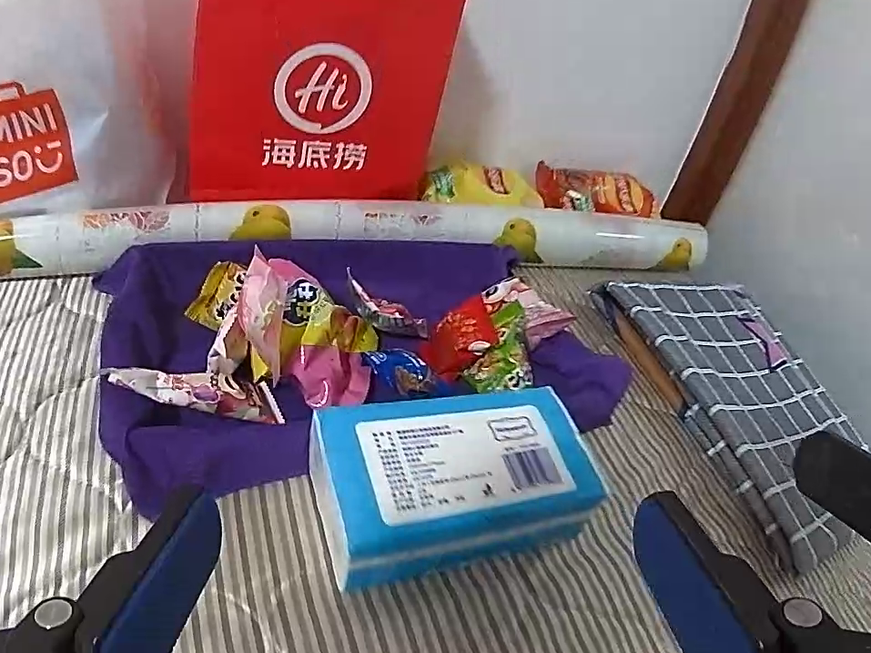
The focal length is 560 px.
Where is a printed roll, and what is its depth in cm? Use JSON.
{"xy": [310, 239], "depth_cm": 47.4}
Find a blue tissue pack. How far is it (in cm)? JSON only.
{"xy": [456, 485], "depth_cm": 28.6}
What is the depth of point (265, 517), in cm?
31.0
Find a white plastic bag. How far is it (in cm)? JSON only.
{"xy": [19, 76], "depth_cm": 30.9}
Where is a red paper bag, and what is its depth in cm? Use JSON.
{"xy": [329, 76], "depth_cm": 43.4}
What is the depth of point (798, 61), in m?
0.576
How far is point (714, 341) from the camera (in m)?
0.522
